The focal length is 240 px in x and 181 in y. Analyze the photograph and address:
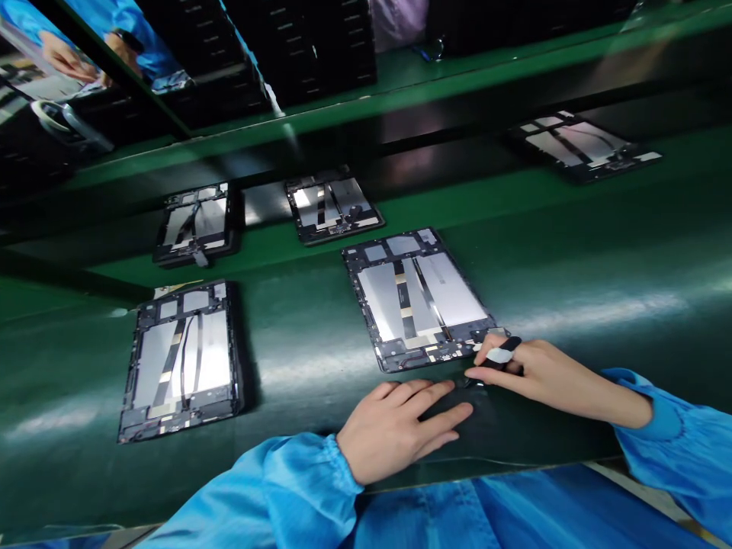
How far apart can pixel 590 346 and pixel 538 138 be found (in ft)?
1.662

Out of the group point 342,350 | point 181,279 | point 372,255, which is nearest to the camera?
point 342,350

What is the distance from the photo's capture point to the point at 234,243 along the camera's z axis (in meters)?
0.456

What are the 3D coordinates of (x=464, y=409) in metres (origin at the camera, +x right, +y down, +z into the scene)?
(0.107, 0.194, 0.261)

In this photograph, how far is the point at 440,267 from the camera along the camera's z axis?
1.127 ft

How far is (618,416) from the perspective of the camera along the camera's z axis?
200 mm

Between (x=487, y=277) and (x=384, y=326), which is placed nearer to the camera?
(x=384, y=326)

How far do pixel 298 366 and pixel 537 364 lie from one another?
0.274 metres

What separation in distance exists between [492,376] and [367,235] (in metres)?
0.320

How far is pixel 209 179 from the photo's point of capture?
740mm

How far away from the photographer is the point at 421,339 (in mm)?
294

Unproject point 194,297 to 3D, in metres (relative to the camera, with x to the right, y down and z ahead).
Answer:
(-0.271, 0.049, 0.383)

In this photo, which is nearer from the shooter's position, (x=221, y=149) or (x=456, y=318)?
(x=456, y=318)

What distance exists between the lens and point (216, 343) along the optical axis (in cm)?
33.8

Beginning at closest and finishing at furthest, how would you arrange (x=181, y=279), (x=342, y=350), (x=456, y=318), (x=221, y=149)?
(x=456, y=318), (x=342, y=350), (x=181, y=279), (x=221, y=149)

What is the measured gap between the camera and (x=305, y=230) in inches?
17.54

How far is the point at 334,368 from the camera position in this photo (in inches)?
12.44

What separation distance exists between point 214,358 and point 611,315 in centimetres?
51.6

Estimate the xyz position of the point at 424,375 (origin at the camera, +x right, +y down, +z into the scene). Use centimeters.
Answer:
(7.1, 16.3, 29.4)

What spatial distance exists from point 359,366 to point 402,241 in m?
0.244

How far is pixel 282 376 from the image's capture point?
1.056 feet

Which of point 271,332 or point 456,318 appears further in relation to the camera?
point 271,332

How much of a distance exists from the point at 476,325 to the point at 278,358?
0.268m
